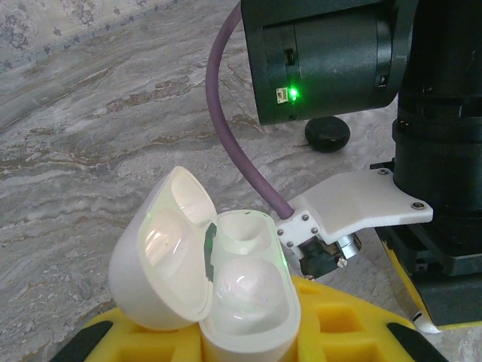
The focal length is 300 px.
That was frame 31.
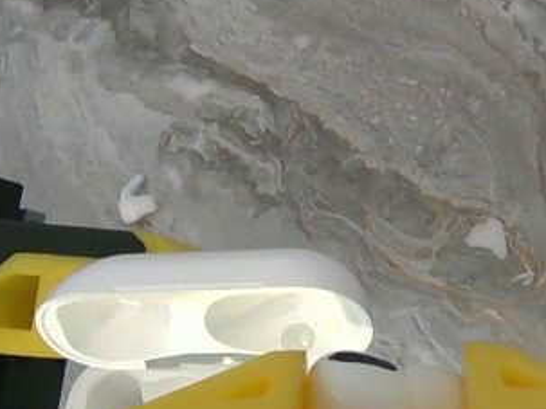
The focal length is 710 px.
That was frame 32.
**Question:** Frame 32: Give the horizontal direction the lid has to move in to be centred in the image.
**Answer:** right

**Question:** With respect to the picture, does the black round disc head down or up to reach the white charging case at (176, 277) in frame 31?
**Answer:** down

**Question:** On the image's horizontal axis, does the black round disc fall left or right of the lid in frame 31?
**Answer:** right

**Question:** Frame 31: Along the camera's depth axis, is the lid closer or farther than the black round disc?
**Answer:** closer

